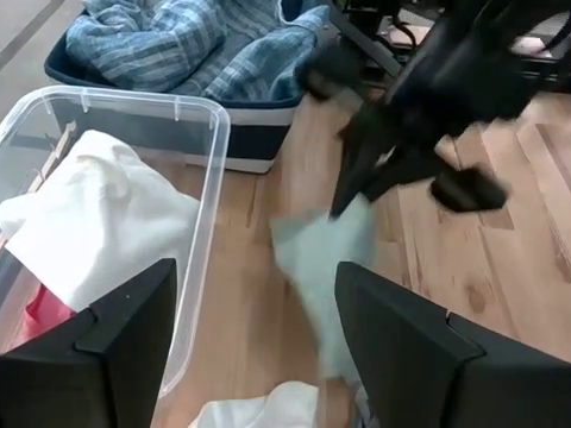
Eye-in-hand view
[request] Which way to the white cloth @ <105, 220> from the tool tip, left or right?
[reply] The white cloth @ <105, 220>? left.
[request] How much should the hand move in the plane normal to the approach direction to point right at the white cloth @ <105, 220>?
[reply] Move the gripper 3.7 inches to the left and 1.4 inches down.
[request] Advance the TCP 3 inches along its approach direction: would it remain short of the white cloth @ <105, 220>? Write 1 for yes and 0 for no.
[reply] 1
